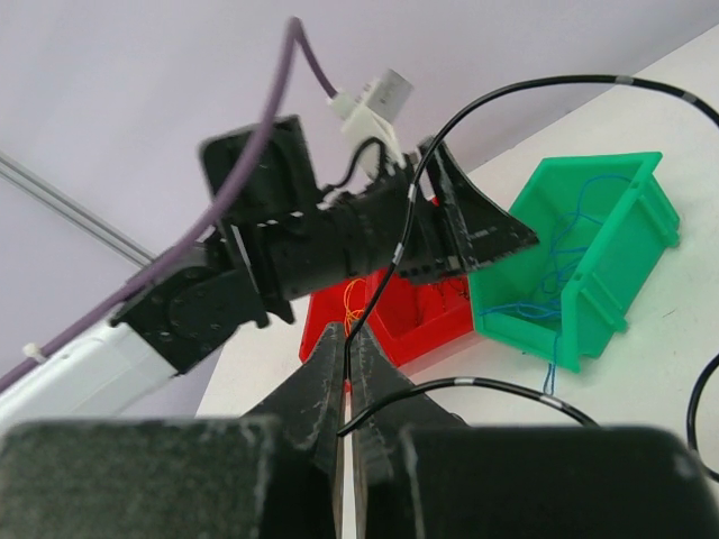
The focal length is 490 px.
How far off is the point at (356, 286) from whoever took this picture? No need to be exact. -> 68cm
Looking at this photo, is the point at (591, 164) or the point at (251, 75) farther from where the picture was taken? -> the point at (251, 75)
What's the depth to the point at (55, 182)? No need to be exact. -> 93cm
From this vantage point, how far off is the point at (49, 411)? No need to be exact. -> 29cm
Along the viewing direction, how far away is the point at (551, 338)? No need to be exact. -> 40cm
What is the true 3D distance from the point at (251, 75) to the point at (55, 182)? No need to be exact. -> 50cm
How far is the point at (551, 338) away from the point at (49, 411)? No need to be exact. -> 36cm
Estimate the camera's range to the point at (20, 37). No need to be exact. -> 72cm
